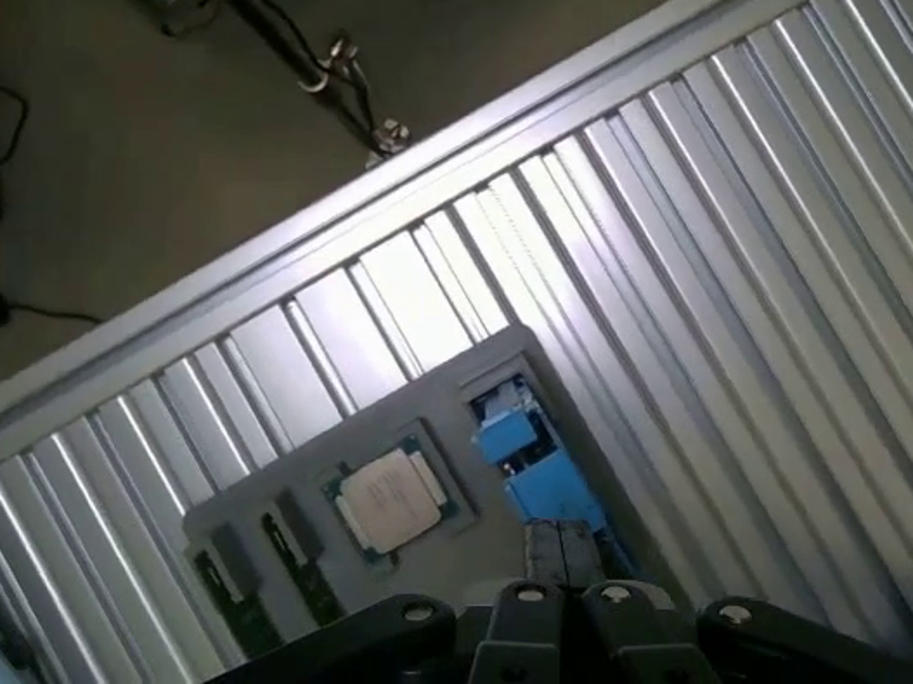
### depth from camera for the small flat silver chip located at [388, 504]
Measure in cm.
It's about 33.2 cm away.

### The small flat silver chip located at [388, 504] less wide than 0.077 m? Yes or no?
yes

